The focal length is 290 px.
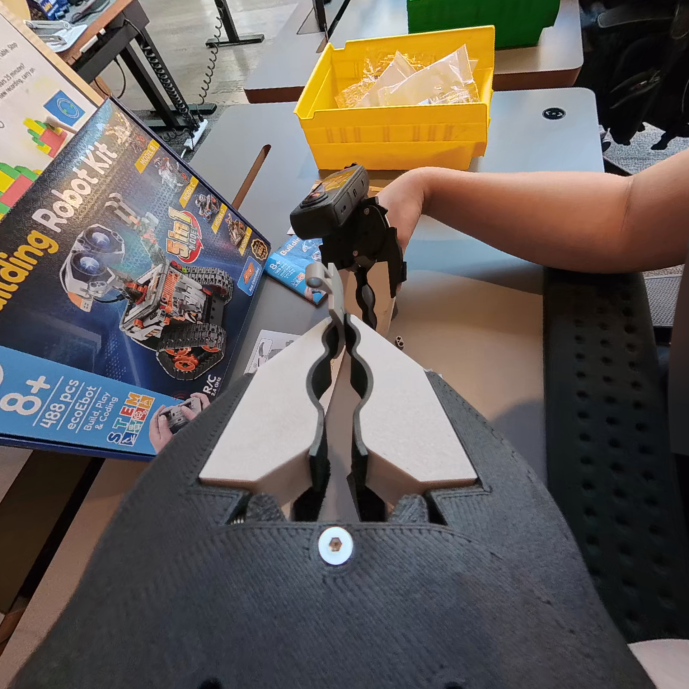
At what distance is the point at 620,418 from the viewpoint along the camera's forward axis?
277 millimetres

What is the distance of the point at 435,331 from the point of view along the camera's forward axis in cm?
36.8

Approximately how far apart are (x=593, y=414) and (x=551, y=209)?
21.0 cm

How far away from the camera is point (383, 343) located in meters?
0.110

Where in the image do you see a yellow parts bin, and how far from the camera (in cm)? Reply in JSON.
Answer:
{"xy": [395, 126], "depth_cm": 43.5}

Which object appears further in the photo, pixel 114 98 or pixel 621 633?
pixel 114 98

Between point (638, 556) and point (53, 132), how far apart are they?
2.215 feet

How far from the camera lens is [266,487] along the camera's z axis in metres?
0.064

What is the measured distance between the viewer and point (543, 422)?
1.002 ft

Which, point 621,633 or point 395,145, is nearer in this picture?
point 621,633

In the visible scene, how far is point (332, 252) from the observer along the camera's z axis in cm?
32.1

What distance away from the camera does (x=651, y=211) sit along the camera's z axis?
26.9 cm

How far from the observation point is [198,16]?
117.96 inches

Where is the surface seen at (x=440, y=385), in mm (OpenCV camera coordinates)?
(30, 13, 90)

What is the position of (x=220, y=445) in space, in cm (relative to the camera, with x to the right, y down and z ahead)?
(-3.1, 2.5, 7.2)

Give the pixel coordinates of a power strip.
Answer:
(195, 134)

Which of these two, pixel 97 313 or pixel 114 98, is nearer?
pixel 97 313

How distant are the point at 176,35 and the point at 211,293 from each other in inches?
164.93

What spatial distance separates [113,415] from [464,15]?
0.914m
